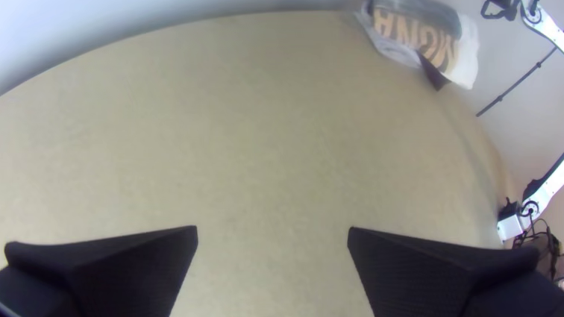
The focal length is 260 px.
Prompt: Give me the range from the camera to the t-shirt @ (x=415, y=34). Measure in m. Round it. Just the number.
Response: 0.48

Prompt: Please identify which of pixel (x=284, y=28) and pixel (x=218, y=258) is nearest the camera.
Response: pixel (x=218, y=258)

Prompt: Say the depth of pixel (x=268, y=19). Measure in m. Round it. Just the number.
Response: 0.44

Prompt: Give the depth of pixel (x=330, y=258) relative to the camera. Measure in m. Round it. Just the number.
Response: 0.26

